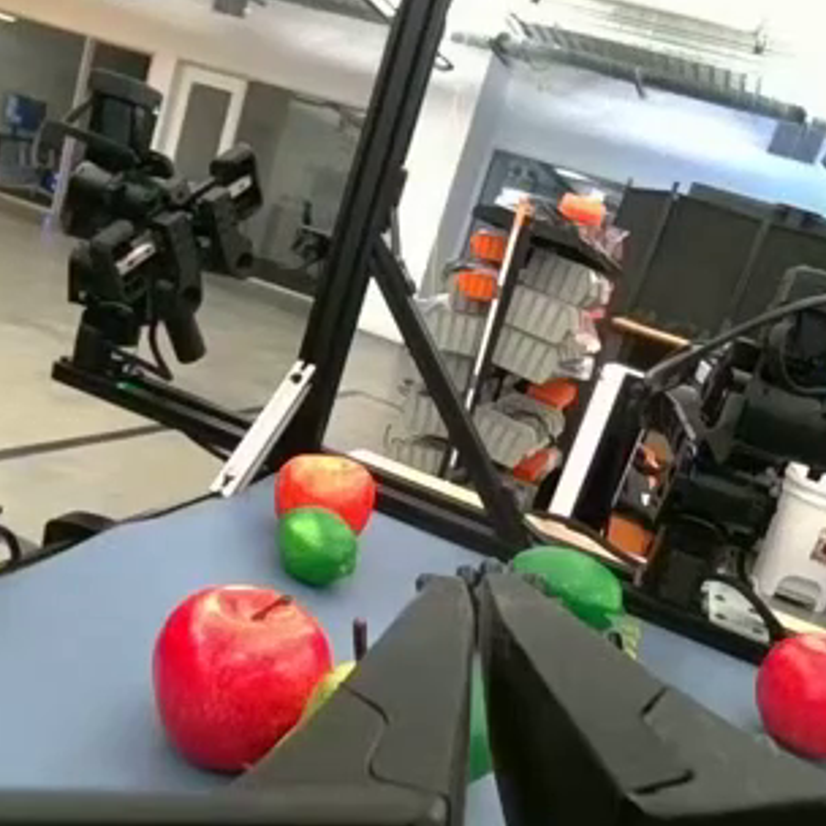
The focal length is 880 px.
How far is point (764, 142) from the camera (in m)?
4.639
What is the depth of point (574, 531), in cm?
85.8
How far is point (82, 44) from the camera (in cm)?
507.1
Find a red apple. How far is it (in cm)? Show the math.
Pixel: (240, 648)
Opposite edges: (169, 732), (298, 603)
Apparent size = √((298 − 169)² + (732 − 603)²) = 182 px
Physical size ≈ 7.7 cm
Distance from the camera = focal length × physical size / apparent size = 880 × 7.7 / 182 = 37.2 cm
